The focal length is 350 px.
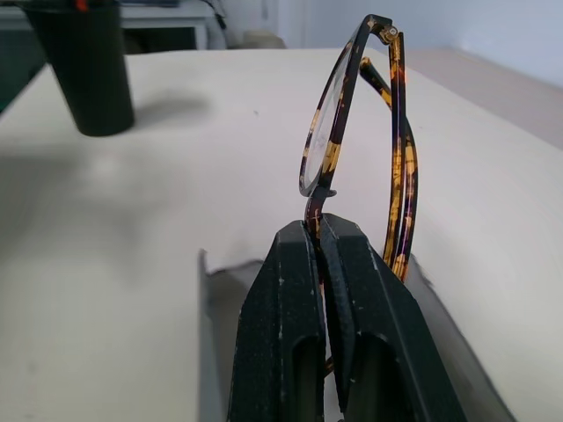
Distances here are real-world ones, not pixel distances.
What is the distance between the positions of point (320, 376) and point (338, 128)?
0.057 meters

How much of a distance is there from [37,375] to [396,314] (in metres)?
0.177

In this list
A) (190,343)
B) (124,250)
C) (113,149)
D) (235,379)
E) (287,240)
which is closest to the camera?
(235,379)

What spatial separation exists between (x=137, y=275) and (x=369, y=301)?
0.589ft

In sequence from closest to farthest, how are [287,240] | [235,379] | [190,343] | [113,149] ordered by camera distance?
[235,379] → [287,240] → [190,343] → [113,149]

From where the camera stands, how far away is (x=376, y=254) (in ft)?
0.241

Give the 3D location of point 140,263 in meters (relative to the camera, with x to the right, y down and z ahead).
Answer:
(-0.085, 0.033, 0.217)

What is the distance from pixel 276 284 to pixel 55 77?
35.6 cm

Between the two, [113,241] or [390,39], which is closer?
[390,39]

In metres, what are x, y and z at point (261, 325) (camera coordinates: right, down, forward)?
(-0.002, 0.021, 0.062)

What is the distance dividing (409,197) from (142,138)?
31.8 centimetres

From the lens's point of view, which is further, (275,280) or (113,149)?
(113,149)

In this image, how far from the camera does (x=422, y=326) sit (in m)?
0.061

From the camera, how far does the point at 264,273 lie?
74mm

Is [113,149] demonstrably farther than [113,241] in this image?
Yes

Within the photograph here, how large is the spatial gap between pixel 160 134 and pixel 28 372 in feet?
0.829

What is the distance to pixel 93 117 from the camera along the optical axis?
13.27 inches

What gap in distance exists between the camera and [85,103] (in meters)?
0.327

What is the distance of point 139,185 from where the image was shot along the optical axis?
287 millimetres

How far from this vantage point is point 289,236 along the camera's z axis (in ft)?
0.267

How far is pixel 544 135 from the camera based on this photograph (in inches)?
15.33

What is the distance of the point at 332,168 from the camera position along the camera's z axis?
0.089 metres

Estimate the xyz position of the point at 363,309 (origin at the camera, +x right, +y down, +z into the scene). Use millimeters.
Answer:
(16, 17, 61)
